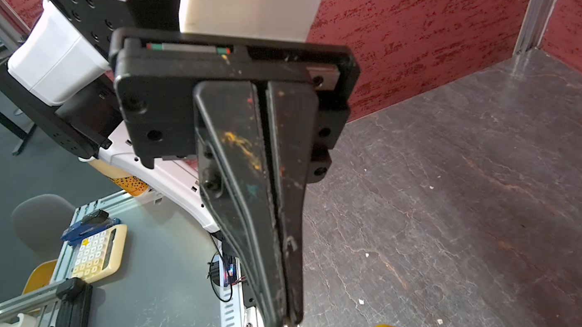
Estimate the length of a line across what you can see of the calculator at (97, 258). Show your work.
Real span ≈ 12.0 cm
Edges: (93, 281), (104, 230)
Span in the image = √((104 - 93)² + (281 - 230)²) = 52 px
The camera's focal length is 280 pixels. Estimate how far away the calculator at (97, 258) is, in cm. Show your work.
Depth = focal length · real span / span in the image = 280 · 12.0 / 52 = 64.6 cm
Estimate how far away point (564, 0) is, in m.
0.60
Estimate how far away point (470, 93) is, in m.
0.65
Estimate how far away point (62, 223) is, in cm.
93.4
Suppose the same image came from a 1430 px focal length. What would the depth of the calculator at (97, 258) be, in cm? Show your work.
Depth = focal length · real span / span in the image = 1430 · 12.0 / 52 = 330.0 cm
